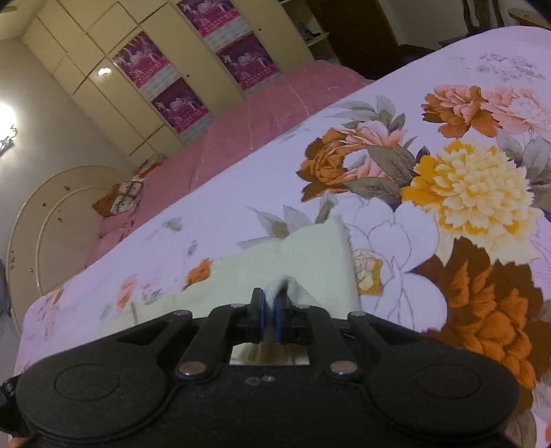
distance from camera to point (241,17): 1.52 meters
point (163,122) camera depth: 2.06 meters
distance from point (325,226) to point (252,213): 0.10 meters
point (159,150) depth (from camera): 2.22 meters
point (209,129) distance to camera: 1.61 meters
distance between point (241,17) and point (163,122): 1.18 meters
